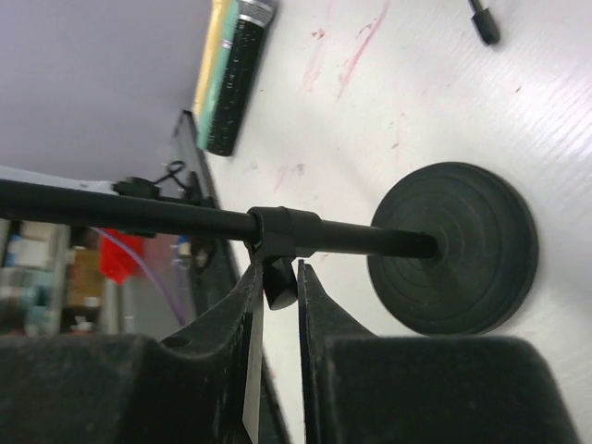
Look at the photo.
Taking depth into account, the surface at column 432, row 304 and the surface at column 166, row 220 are 17.3 centimeters apart.
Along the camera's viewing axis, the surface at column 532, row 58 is 21.5 centimeters out.
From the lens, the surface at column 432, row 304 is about 23.2 centimeters away.
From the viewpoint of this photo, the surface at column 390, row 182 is 29.3 centimeters away.
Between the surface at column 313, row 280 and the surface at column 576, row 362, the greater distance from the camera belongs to the surface at column 576, row 362.
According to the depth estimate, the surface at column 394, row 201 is 27.1 centimeters from the camera.
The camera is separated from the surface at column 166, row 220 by 14.2 centimeters.
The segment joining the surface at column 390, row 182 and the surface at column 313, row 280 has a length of 19.3 centimeters.
